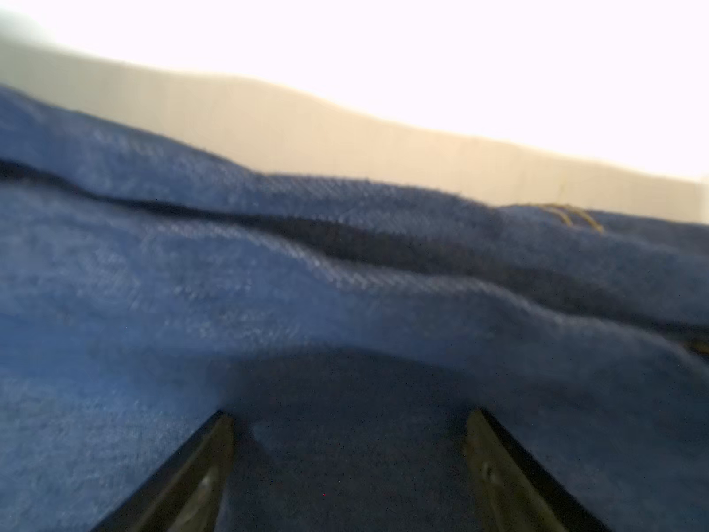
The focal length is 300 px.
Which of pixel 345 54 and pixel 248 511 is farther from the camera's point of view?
pixel 345 54

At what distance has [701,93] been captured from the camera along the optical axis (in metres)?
0.128

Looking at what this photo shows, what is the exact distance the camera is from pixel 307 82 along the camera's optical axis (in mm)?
113

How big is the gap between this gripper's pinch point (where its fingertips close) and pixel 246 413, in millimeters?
32

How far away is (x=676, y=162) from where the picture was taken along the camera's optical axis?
4.91 inches

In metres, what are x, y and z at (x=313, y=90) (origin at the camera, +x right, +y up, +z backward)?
(-0.016, 0.064, -0.113)

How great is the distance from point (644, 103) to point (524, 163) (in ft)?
0.195

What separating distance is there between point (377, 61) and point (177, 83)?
2.99 inches

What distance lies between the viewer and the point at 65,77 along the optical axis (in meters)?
0.103

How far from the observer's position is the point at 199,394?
0.309 feet

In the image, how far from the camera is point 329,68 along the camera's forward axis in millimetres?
114

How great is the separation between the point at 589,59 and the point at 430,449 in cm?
15.7

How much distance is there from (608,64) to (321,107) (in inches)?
4.78

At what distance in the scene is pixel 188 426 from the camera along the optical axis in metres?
0.095

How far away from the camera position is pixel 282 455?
9.6 cm

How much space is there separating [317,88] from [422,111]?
42mm

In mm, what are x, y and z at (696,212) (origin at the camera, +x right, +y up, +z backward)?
(140, 21, -124)

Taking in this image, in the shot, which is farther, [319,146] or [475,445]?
[319,146]

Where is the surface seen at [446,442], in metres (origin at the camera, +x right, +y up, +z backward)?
(0.029, -0.053, -0.097)

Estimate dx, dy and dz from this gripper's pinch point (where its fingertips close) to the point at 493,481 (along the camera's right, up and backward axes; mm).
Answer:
(37, -1, 20)

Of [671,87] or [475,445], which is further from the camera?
[671,87]

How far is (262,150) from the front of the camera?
11.0 cm

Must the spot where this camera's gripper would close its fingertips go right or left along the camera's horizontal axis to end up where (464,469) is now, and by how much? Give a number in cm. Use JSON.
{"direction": "right", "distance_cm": 3.8}

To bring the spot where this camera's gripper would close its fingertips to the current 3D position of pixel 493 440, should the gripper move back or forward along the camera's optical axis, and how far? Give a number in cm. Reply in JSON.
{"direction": "back", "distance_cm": 1.8}

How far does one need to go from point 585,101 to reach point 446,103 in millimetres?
59
